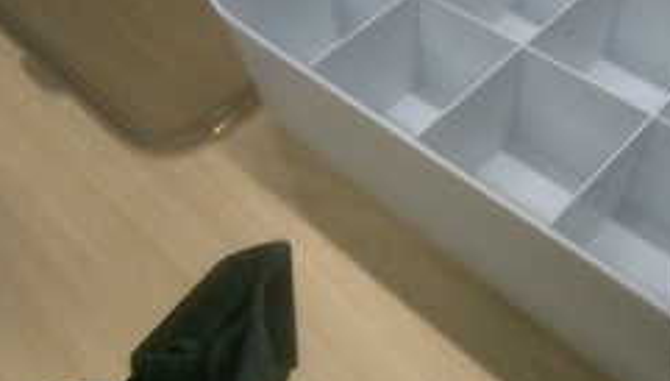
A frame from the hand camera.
Q1. Which is farther out, pixel (515,285) or pixel (304,329)? Answer in a sentence.
A1. Comparing how far pixel (515,285) and pixel (304,329) are from the camera, the farther is pixel (304,329).

Q2. Who is nearer to the camera, pixel (251,162) or pixel (462,120)? Answer in a sentence.
A2. Comparing pixel (251,162) with pixel (462,120), the nearer to the camera is pixel (462,120).

Q3. Camera-to-pixel (440,215) range? Answer in a sentence.
A3. The z-distance from the camera to pixel (440,215) is 22.2 cm.

Q4. What depth would a depth sensor at the camera report for pixel (76,40)? Answer in a sentence.
A4. The camera sees pixel (76,40) at a depth of 39.4 cm.

Q5. What is the depth value of pixel (390,379)? Answer in a sentence.
A5. The camera is separated from pixel (390,379) by 23.1 cm.

